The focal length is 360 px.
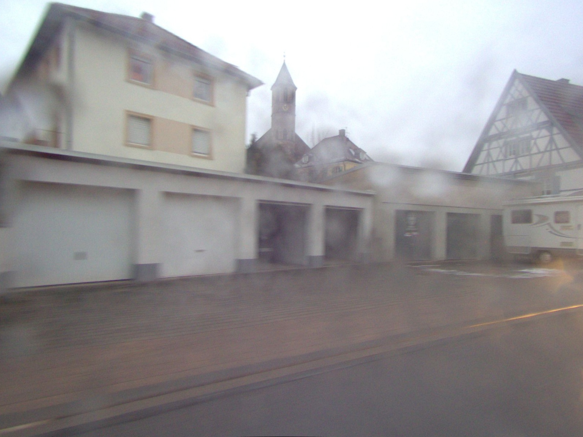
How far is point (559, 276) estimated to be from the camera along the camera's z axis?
1021 cm

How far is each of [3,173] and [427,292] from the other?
8594 millimetres

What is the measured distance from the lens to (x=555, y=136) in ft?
68.3

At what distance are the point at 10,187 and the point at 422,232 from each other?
49.1ft

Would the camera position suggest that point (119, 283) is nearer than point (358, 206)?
Yes

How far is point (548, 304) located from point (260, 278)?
604cm

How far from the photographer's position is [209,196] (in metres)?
9.90

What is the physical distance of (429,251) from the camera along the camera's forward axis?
1656cm

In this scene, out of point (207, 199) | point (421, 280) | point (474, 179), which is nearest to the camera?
point (421, 280)

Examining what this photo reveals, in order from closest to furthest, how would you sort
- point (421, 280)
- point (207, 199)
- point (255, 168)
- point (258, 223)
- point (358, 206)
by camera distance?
1. point (421, 280)
2. point (207, 199)
3. point (258, 223)
4. point (358, 206)
5. point (255, 168)

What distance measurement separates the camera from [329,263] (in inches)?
507

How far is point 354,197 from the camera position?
1383cm

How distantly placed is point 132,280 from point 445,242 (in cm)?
1390

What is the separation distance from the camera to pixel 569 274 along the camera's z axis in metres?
10.5

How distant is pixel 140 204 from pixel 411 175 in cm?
1166

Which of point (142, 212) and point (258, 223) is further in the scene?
point (258, 223)

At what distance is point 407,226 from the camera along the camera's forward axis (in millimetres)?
16096

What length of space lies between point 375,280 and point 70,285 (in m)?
6.94

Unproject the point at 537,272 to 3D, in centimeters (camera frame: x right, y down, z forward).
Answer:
(722, 153, 1068)

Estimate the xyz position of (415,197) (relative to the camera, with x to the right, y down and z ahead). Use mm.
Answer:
(5450, -879, 15890)

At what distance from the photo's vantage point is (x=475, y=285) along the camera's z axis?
8.43 meters

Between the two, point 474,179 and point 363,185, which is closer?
point 363,185

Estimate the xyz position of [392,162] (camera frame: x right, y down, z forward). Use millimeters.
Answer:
(4223, -2264, 15189)
